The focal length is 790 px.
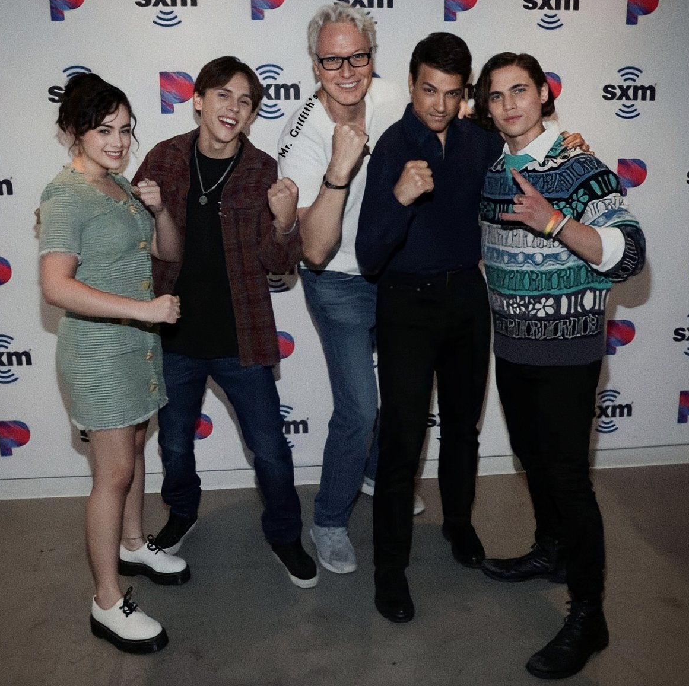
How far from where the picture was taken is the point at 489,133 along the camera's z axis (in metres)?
2.39

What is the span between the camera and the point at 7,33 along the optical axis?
2988 mm

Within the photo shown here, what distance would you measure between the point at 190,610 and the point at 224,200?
132cm

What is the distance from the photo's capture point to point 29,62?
3021 mm

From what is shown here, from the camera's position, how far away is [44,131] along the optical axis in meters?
3.09

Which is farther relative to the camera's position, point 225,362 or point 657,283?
point 657,283

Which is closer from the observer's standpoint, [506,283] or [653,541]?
[506,283]

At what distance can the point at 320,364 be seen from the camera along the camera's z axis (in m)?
3.40

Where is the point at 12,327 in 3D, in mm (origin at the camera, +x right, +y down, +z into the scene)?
(-1377, -64, 3272)

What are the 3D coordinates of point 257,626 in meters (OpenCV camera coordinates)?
(-0.27, 0.89, 2.47)

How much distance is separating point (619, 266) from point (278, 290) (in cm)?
166

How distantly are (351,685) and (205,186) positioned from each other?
1545 millimetres

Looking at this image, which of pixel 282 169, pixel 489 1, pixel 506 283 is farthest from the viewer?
pixel 489 1

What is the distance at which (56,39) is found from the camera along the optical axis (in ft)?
9.87

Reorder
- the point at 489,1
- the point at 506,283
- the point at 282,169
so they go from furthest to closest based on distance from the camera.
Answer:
the point at 489,1
the point at 282,169
the point at 506,283

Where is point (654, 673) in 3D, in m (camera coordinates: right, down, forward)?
(0.86, 0.92, 2.19)

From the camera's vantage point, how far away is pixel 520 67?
6.99 feet

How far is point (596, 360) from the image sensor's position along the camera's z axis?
2152 millimetres

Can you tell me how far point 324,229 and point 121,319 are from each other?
655 mm

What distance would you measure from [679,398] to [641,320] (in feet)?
1.41

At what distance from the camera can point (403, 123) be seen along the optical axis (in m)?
2.33

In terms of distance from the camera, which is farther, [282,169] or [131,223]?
[282,169]

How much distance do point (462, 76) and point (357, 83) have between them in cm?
39
